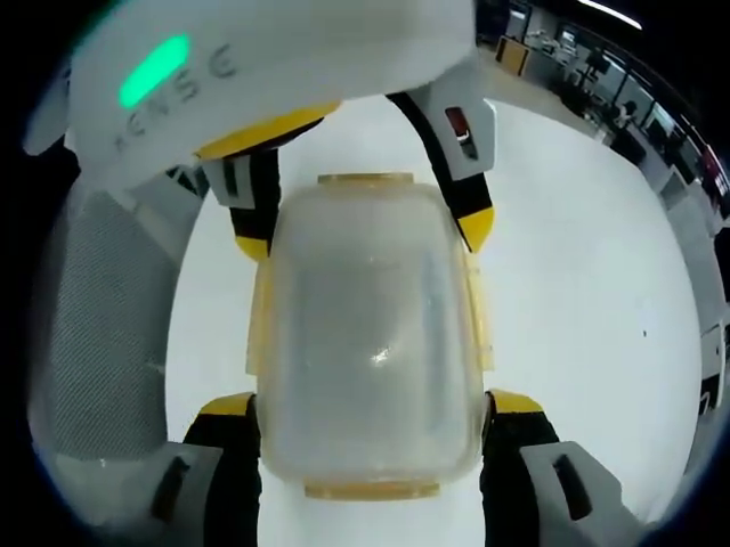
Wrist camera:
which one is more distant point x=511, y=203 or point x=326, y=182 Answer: point x=511, y=203
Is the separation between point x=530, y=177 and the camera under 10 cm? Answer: no
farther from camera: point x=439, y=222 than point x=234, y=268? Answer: no
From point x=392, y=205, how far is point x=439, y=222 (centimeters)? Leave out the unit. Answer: 3.3
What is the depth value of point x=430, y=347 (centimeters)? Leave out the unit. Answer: 12.9
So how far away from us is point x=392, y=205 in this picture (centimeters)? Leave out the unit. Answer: 15.7
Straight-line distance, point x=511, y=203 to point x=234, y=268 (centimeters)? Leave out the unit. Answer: 30.3
